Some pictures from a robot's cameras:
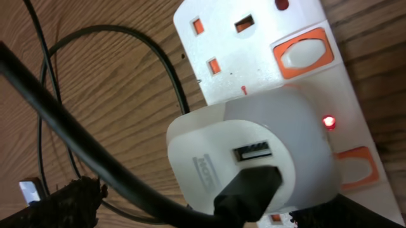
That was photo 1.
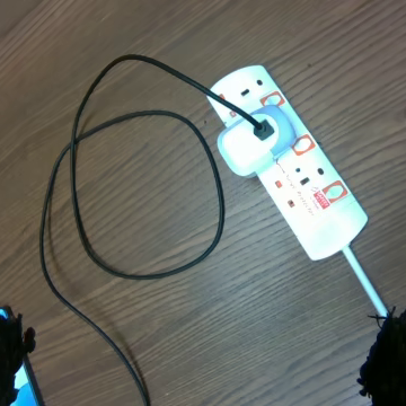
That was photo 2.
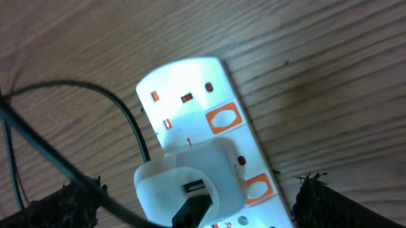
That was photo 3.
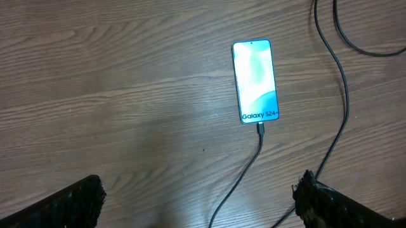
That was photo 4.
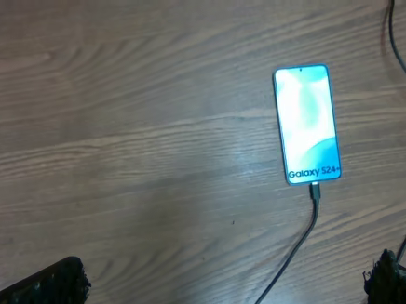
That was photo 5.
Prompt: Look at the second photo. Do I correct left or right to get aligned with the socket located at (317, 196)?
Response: Confirmed: right.

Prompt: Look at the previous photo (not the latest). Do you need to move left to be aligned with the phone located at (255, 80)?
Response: No

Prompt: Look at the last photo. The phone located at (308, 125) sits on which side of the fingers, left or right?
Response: It's right for the phone located at (308, 125).

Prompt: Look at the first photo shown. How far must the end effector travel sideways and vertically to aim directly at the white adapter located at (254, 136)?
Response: 0.018m to the right and 0.035m up, then it's aligned.

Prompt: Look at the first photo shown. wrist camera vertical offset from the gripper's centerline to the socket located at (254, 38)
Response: Looks like 0.063m up.

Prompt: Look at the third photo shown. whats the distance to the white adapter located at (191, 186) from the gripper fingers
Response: 0.022m from the fingertips.

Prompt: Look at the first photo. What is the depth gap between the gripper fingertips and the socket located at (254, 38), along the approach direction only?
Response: Close to 0.027m.

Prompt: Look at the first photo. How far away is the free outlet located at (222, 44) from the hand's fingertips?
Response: The free outlet located at (222, 44) is 0.070m away.

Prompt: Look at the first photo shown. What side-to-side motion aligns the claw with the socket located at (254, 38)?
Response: 0.024m to the right, roughly.

